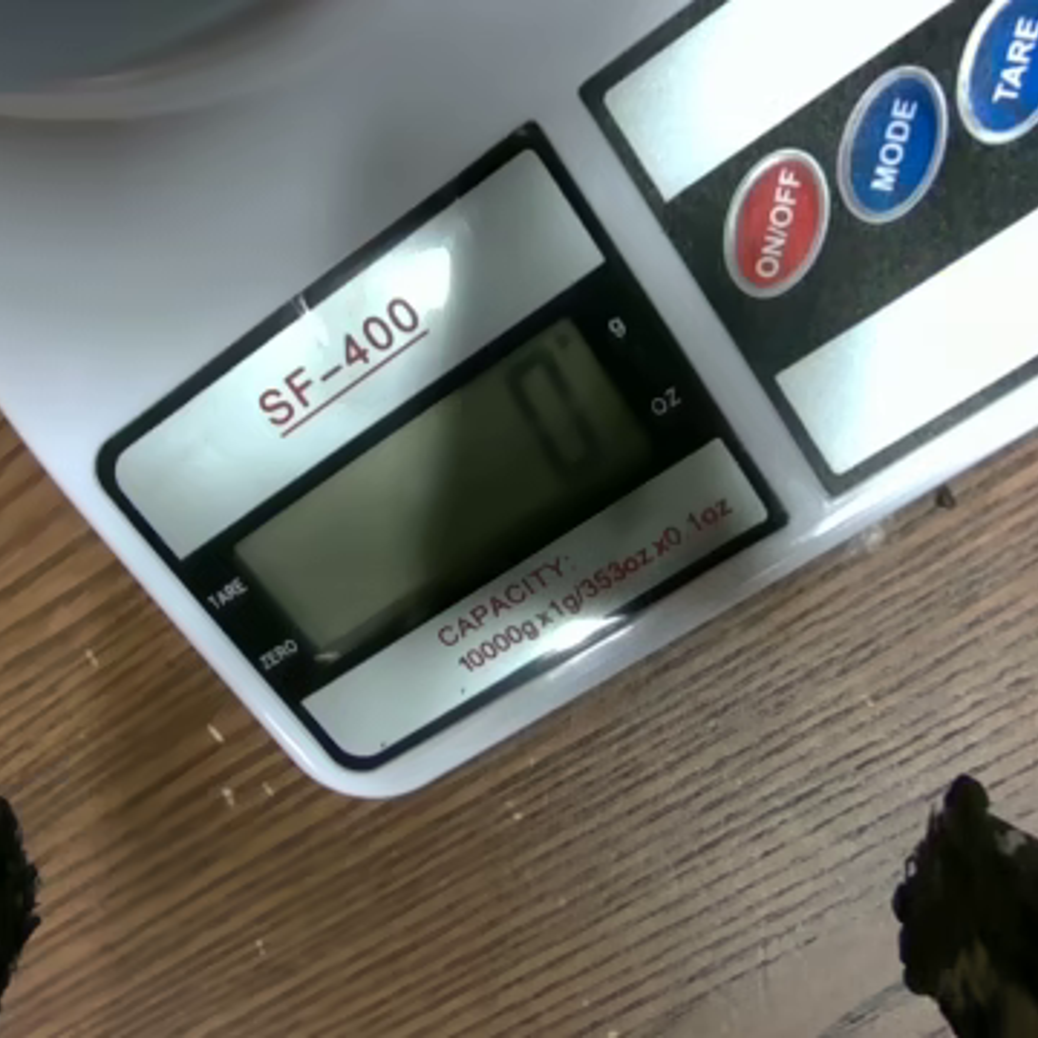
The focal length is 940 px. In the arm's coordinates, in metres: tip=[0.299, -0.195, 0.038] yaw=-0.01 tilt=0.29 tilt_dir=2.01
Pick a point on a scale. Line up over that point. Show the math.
Scale: at (480, 315)
Where the gripper would land: (511, 726)
Error right in the picture ≈ -0.004 m
Error up in the picture ≈ 0.054 m
Picture right, in the arm's axes = (cos(yaw), sin(yaw)) = (cos(-0.01), sin(-0.01)) = (1.000, -0.010)
Picture up, in the arm's axes = (-sin(yaw), cos(yaw)) = (0.010, 1.000)
Move = error right × picture right + error up × picture up = -0.004 × (1.000, -0.010) + 0.054 × (0.010, 1.000) = (-0.003, 0.054) m
New position = tip + move = (0.299, -0.195) + (-0.003, 0.054) = (0.296, -0.141) m
Distance to move = √((-0.003)² + 0.054²) = 0.054 m
Lined up before moving (within 0.02 m)? 0.054 ≥ 0.02, so no
